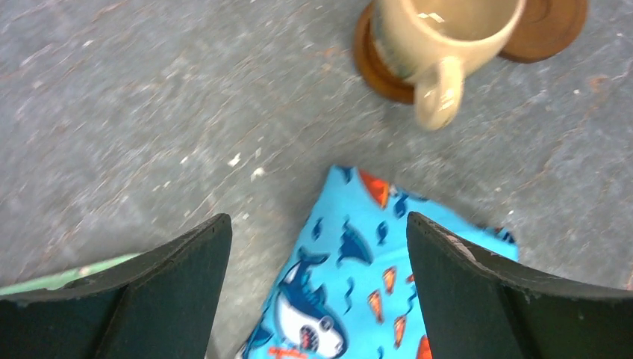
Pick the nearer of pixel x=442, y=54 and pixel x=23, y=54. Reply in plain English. Pixel x=442, y=54 is closest.
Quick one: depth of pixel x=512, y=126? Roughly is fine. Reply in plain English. 303 mm.
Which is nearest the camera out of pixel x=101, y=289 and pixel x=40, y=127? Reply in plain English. Pixel x=101, y=289, by the look of it.
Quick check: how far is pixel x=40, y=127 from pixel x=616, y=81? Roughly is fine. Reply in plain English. I get 546 mm.
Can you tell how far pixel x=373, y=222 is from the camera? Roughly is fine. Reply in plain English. I'd say 249 mm.
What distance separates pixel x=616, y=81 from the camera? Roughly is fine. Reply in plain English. The depth is 308 mm.
